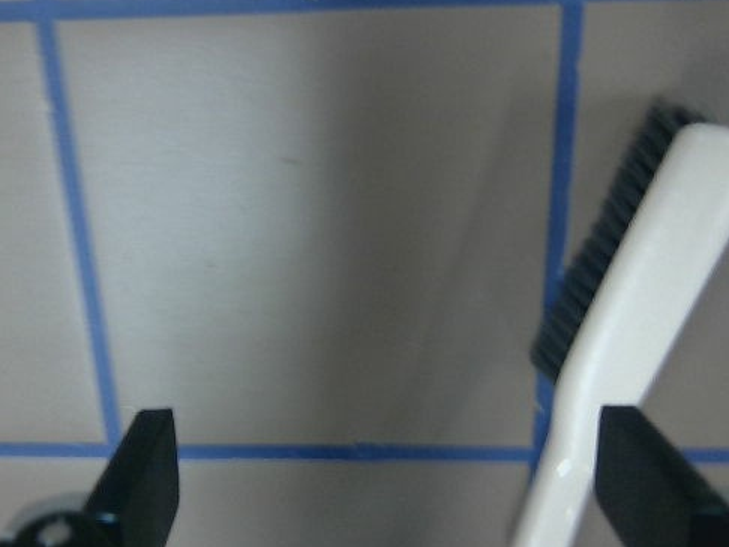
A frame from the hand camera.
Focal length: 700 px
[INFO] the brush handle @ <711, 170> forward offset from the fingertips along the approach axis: 5.2 in
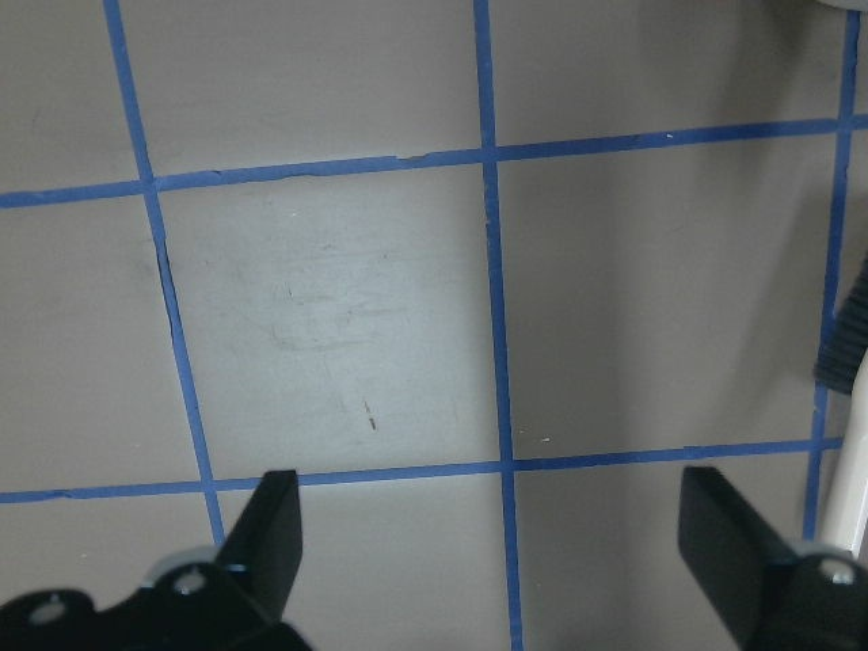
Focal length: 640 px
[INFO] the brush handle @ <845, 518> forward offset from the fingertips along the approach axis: 10.6 in
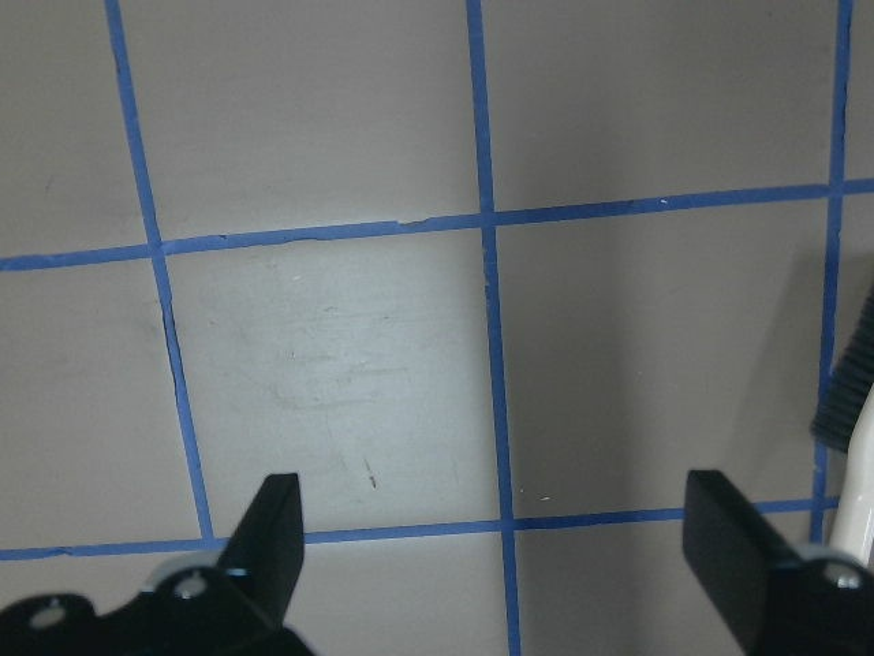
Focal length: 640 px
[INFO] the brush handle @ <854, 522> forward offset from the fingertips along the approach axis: 9.8 in
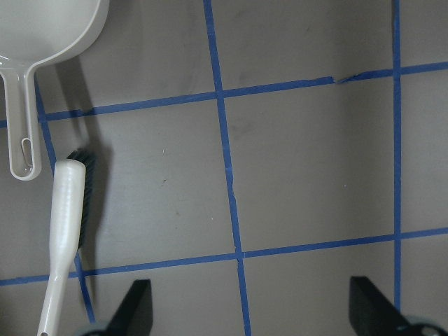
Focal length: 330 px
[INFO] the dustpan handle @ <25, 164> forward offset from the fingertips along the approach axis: 8.4 in
